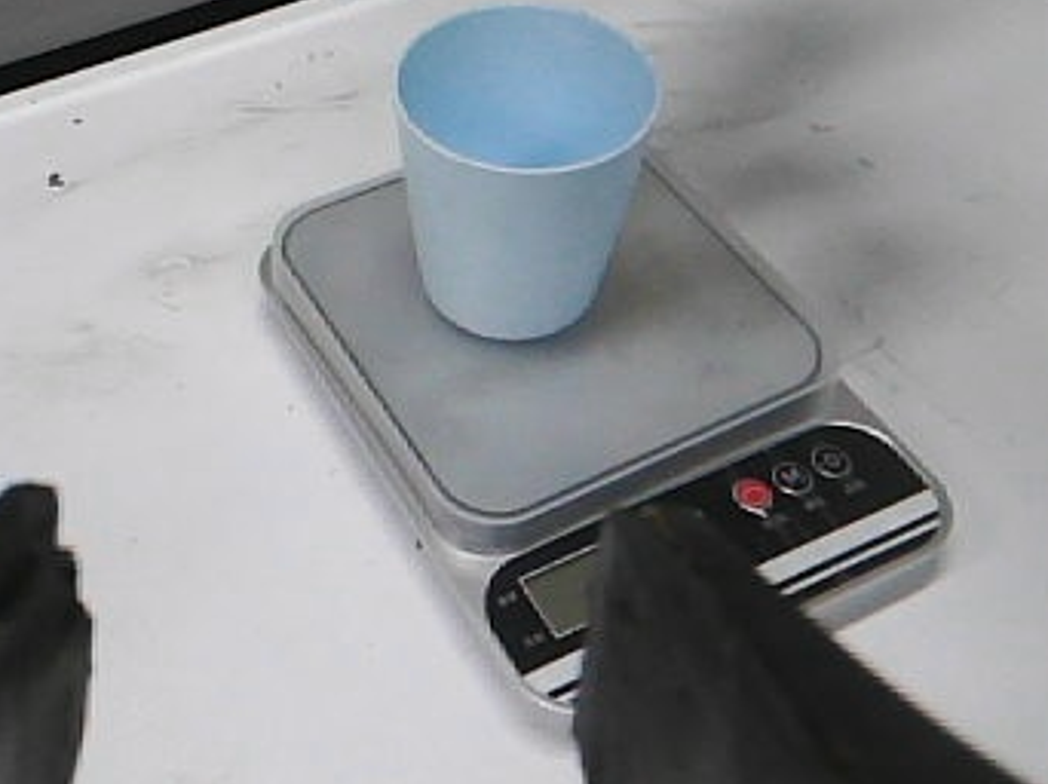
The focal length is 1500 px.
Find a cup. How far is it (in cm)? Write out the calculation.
Position in the image: (525, 102)
Edges: (528, 7), (528, 338)
Span in pixels = 338 - 7 = 331 px
True span ~ 9.9 cm
Depth = focal length * true span / span in pixels = 1500 * 9.9 / 331 = 44.9 cm
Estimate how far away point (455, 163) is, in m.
0.402
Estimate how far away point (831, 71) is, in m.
0.616
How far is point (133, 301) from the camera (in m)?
0.530
